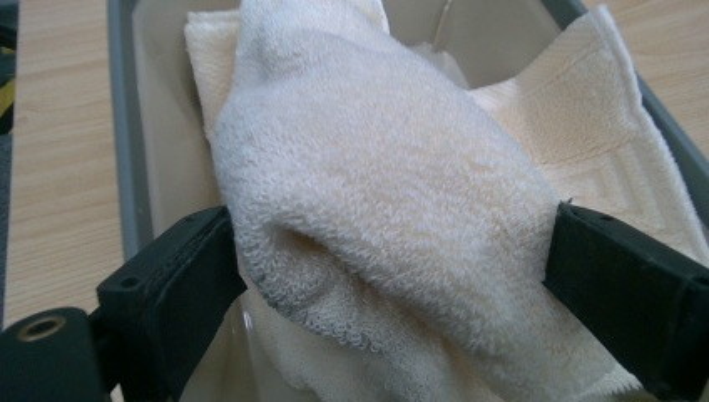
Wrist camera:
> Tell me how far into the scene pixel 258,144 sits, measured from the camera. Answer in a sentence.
Relative to the camera, pixel 258,144 sits at a depth of 3.1in.
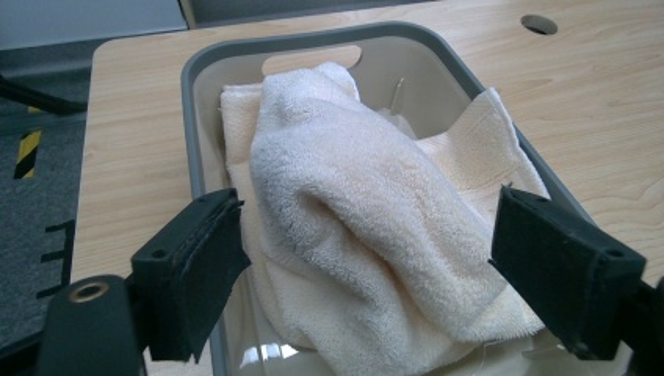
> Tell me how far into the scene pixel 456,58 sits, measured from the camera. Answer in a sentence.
Relative to the camera, pixel 456,58 sits at a depth of 9.8in.
